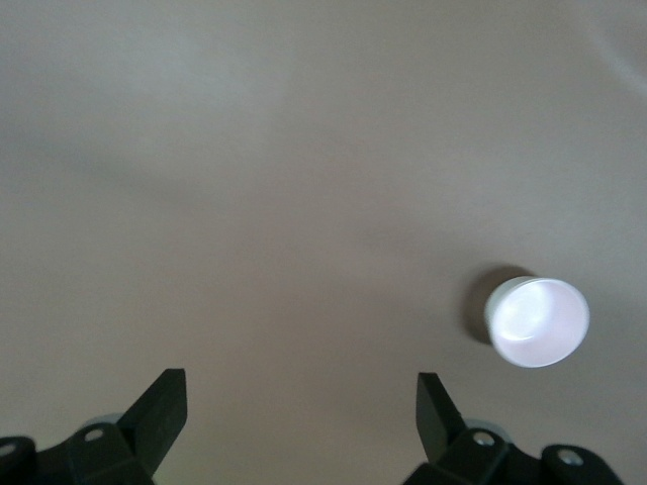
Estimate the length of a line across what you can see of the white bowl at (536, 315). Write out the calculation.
True size ≈ 13.2 cm
Opposite edges: (486, 322), (588, 322)
Size in pixels = 588 − 486 = 102 px
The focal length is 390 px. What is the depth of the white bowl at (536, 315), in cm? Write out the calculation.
Distance = focal length × true size / size in pixels = 390 × 13.2 / 102 = 50.5 cm
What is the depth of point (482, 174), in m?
0.499
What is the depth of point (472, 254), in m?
0.522
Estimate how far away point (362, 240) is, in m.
0.518
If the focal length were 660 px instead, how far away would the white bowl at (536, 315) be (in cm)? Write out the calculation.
Distance = focal length × true size / size in pixels = 660 × 13.2 / 102 = 85.4 cm
